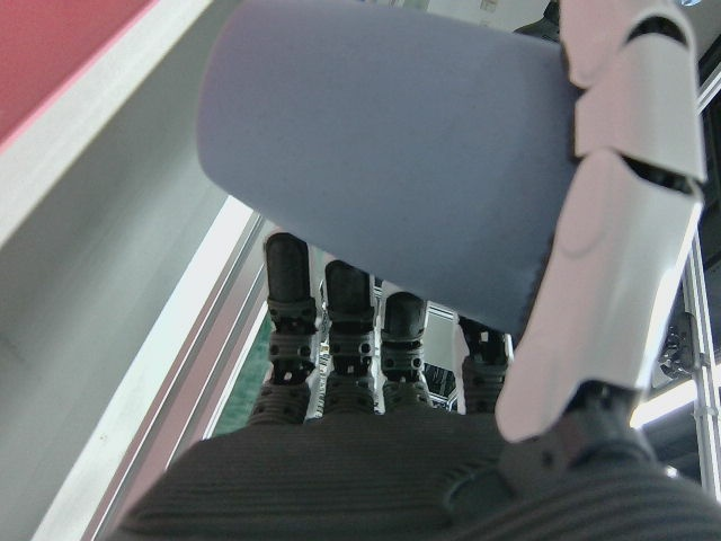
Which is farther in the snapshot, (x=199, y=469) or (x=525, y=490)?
(x=199, y=469)

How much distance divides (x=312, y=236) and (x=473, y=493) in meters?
0.07

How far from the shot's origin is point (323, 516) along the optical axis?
0.08m

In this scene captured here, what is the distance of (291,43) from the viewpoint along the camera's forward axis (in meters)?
0.11

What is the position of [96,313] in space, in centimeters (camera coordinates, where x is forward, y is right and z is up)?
(55.2, -28.1, -4.2)

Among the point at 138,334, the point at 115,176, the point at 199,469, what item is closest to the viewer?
the point at 199,469

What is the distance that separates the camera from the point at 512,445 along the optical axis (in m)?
0.08

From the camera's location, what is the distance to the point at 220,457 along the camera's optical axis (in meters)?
0.10

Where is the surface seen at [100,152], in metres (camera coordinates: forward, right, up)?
(0.477, -0.239, 0.111)

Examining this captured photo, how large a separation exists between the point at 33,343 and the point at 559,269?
50.6cm

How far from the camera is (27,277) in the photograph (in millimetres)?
430

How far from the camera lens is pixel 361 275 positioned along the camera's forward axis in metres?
0.19

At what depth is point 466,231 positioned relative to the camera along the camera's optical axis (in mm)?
103

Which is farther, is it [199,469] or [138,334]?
[138,334]

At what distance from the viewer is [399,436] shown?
0.331ft

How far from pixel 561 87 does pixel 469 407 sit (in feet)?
0.39

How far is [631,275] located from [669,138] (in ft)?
0.07

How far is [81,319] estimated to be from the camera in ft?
1.73

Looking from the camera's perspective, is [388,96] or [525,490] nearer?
[525,490]

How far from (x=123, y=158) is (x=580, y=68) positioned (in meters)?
0.51

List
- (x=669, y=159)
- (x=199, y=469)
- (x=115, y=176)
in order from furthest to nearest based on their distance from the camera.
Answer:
(x=115, y=176) → (x=199, y=469) → (x=669, y=159)

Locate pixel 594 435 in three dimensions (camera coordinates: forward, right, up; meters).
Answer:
(0.067, 0.030, -0.021)

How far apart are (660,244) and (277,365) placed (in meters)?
0.13
